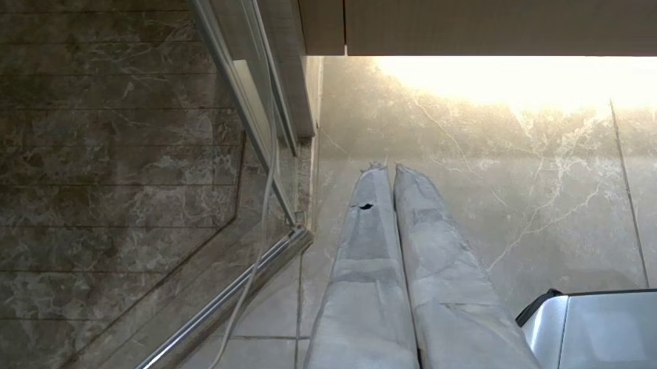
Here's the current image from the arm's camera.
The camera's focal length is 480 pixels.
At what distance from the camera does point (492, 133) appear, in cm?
Maybe 82.7 cm.
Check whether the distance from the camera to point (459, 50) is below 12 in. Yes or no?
no
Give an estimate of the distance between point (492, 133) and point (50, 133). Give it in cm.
~75.8 cm
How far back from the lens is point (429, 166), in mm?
Somewhere near 805 mm.
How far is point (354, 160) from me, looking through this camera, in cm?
It's 81.4 cm away.
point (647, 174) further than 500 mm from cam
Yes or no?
yes
